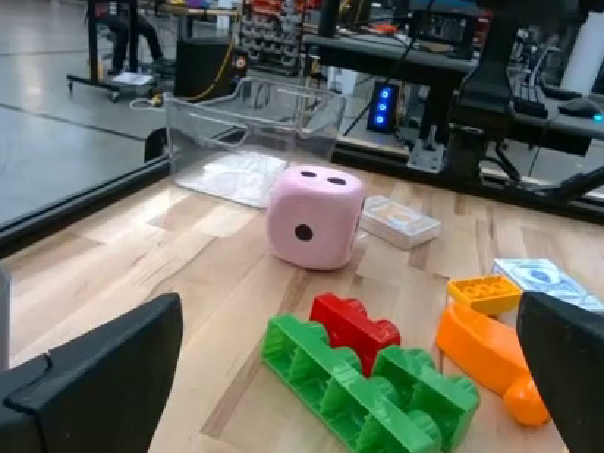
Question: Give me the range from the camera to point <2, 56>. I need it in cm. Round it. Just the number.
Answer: 505

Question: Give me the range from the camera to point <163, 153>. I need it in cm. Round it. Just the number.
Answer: 66

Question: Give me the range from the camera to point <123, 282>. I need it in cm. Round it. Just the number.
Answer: 39

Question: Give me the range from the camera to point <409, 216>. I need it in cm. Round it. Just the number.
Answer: 55

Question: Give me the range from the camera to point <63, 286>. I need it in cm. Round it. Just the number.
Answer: 37

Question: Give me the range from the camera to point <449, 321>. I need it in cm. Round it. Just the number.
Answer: 35

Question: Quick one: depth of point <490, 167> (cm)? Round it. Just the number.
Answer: 76

